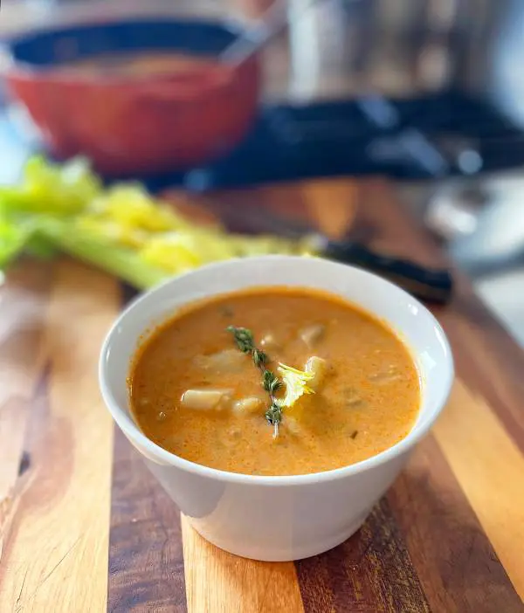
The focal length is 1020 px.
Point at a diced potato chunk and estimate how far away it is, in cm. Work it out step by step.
Pixel: (206, 399)
Opposite edges: (181, 400), (230, 398)
Size in the image = sqrt((230 - 181)**2 + (400 - 398)**2) = 49 px
Real size ~ 2.0 cm
Depth = focal length * real size / size in the image = 1020 * 2.0 / 49 = 41.6 cm
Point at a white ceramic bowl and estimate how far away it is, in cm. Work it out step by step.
Pixel: (288, 497)
Opposite edges: (215, 544), (354, 269)
Size in the image = sqrt((354 - 215)**2 + (544 - 269)**2) = 308 px
Real size ~ 12.0 cm
Depth = focal length * real size / size in the image = 1020 * 12.0 / 308 = 39.7 cm
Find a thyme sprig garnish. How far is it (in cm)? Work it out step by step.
Pixel: (266, 374)
Opposite edges: (242, 327), (278, 435)
Size in the image = sqrt((278 - 242)**2 + (435 - 327)**2) = 114 px
Real size ~ 4.7 cm
Depth = focal length * real size / size in the image = 1020 * 4.7 / 114 = 42.1 cm
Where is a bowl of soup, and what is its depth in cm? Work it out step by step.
Pixel: (275, 397)
Opposite edges: (105, 400), (448, 392)
Size in the image = sqrt((448 - 105)**2 + (400 - 392)**2) = 343 px
Real size ~ 13.9 cm
Depth = focal length * real size / size in the image = 1020 * 13.9 / 343 = 41.3 cm
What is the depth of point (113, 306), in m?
0.56
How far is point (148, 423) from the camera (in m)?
0.40
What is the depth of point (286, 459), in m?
0.39
